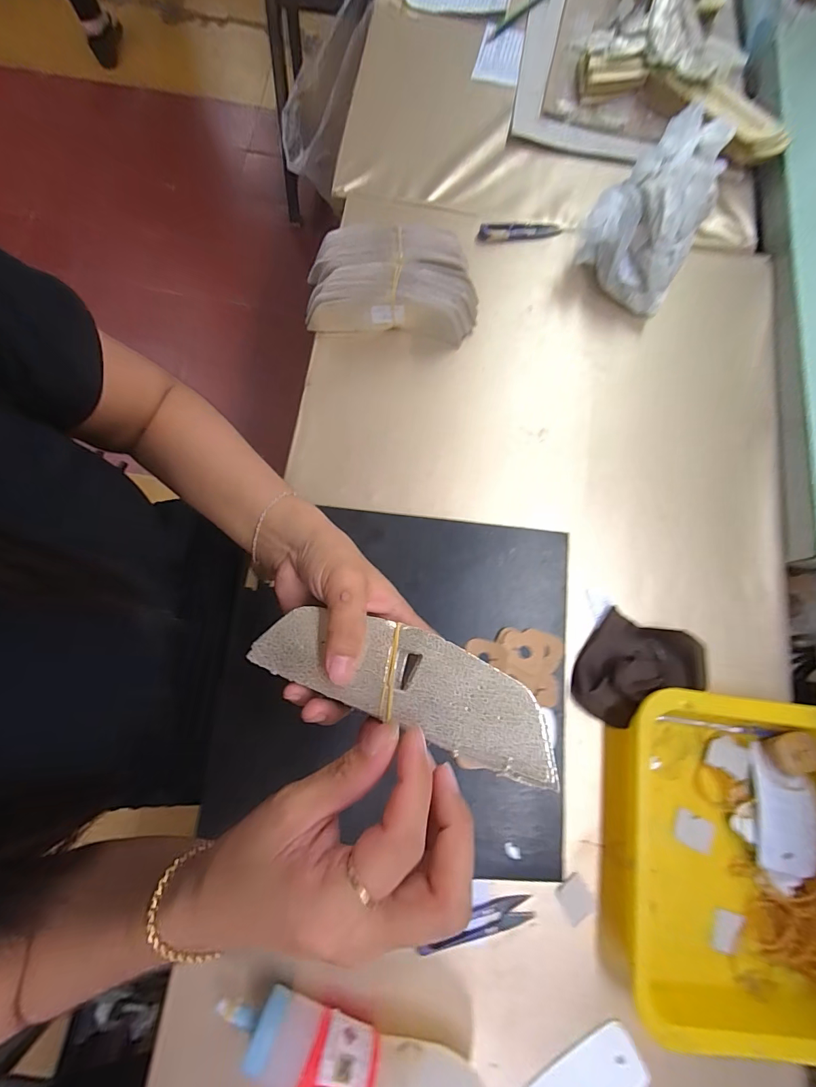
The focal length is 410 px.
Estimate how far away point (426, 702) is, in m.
0.22
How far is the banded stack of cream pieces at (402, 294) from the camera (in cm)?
44.8
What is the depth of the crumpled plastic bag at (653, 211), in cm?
45.3
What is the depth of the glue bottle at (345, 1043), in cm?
29.8
